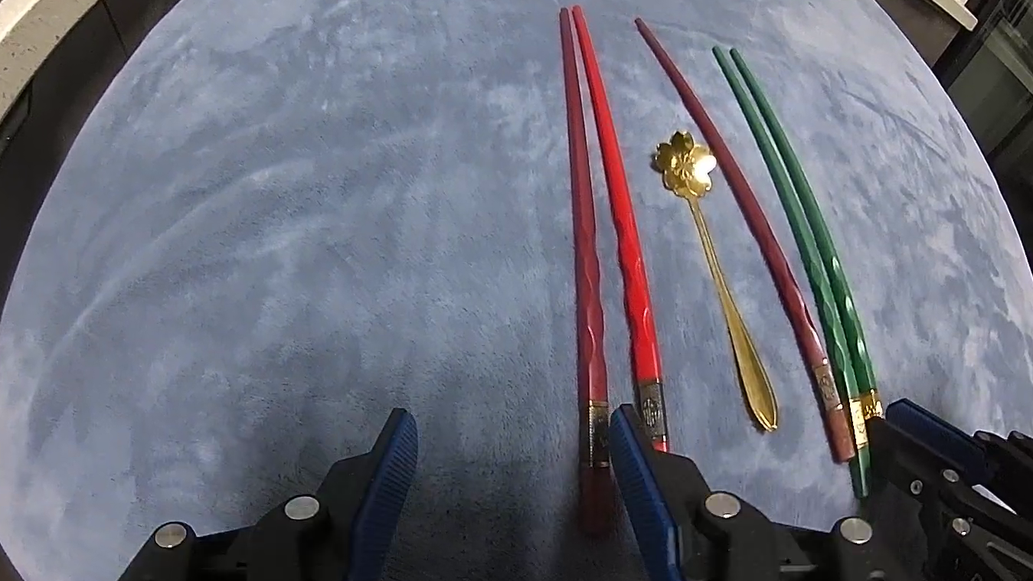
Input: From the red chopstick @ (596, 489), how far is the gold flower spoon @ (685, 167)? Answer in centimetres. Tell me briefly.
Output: It's about 12.4 centimetres.
